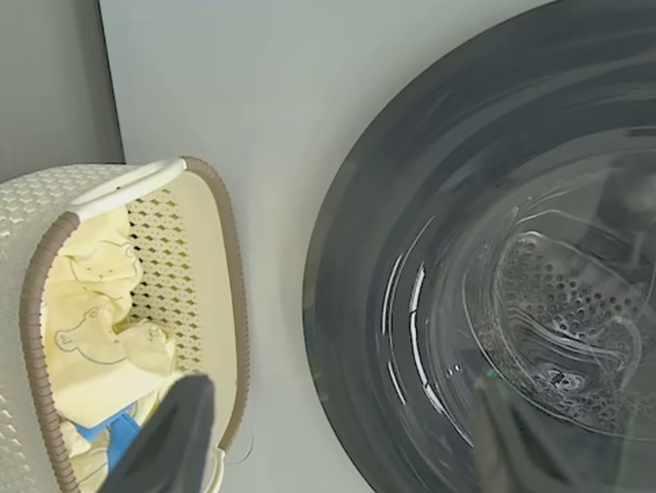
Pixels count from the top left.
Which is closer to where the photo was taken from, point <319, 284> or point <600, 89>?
point <600, 89>
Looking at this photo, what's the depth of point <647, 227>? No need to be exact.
0.47 metres
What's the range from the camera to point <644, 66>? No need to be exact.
0.39 metres
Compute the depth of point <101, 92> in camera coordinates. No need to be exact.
0.62 metres
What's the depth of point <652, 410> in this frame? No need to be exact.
0.51 metres
